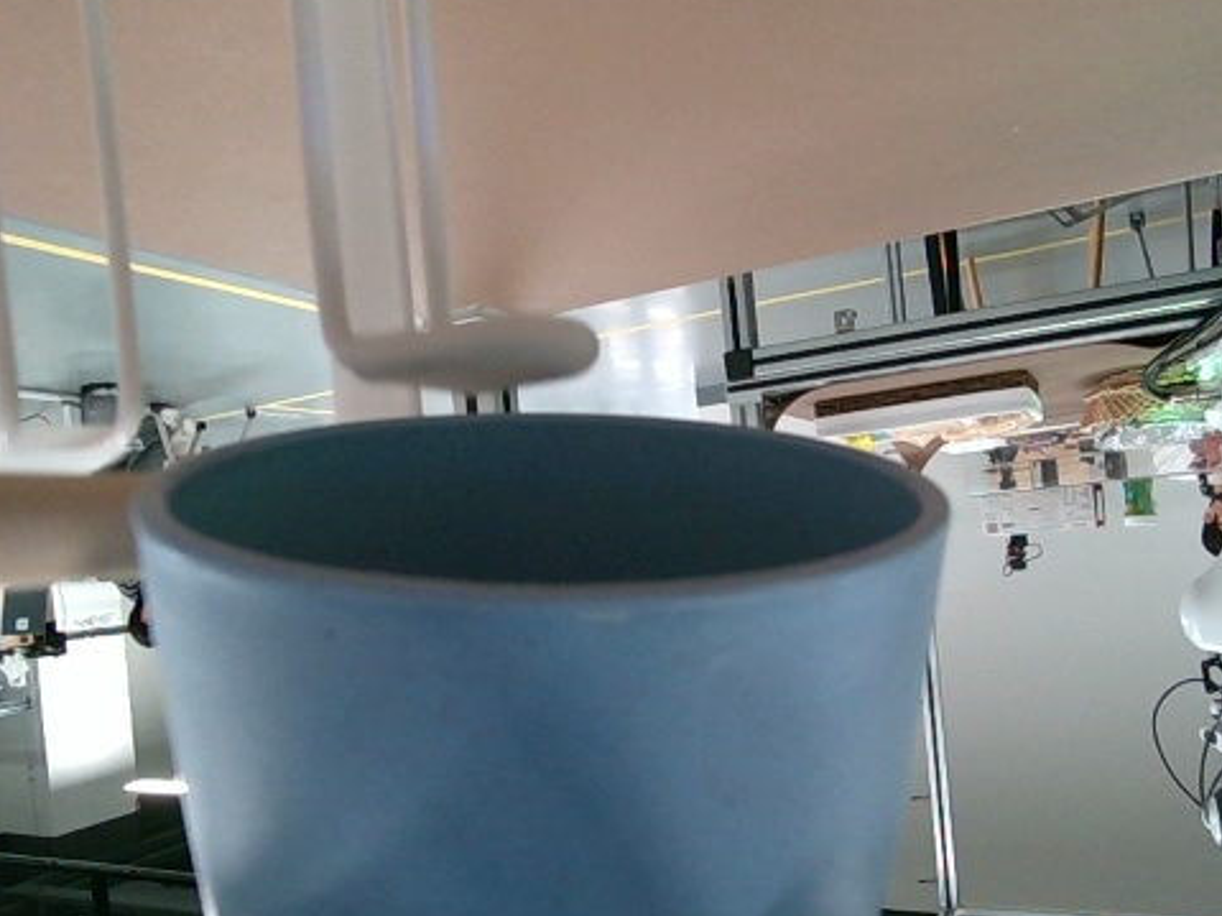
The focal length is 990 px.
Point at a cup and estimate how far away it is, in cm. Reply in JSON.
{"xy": [542, 697], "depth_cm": 7.0}
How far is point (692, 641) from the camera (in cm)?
7.1
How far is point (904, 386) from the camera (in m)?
1.264
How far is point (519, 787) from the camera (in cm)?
7.3
